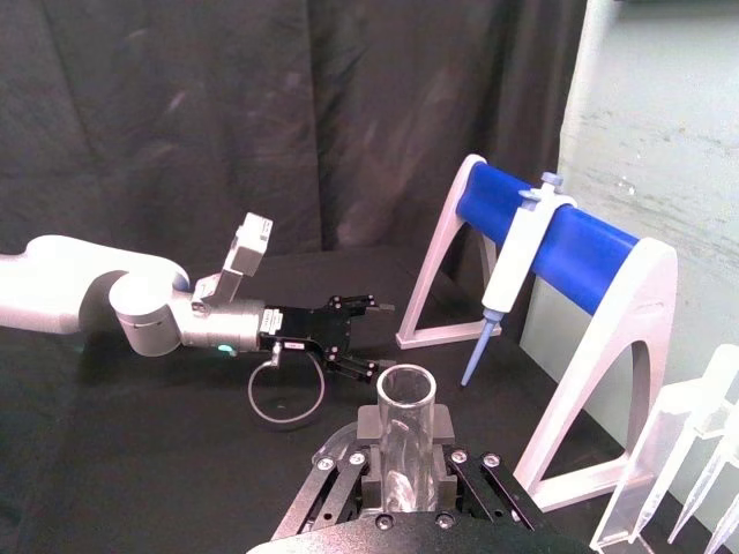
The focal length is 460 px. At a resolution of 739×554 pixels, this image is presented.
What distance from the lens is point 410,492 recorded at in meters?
0.138

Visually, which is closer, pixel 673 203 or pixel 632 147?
pixel 673 203

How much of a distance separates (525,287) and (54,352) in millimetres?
1016

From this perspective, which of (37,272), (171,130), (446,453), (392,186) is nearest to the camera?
(446,453)

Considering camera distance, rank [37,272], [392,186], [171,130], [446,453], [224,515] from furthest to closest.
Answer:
[392,186], [171,130], [37,272], [224,515], [446,453]

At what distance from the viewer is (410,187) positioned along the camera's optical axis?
922mm

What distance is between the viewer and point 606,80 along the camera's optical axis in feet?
2.639

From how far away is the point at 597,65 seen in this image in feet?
2.689

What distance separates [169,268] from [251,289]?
0.990 ft

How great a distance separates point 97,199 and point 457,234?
0.717 m

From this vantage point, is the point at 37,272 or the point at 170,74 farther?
the point at 170,74

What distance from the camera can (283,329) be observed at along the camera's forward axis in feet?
1.606

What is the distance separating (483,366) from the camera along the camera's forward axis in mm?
634

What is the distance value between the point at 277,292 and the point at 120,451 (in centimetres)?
37.0

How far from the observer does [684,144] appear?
2.251ft

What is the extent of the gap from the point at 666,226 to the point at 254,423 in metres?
0.692

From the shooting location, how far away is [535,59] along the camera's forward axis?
834 millimetres

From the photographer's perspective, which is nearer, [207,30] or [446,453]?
[446,453]

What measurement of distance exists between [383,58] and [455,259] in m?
0.465

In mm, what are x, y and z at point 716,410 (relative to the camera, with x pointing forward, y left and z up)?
(303, -234, -89)

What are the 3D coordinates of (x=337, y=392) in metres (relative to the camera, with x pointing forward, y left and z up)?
(0.573, 0.039, -0.145)

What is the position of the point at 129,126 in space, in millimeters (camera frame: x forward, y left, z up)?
(748, 396, 252)

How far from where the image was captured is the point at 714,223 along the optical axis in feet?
2.153
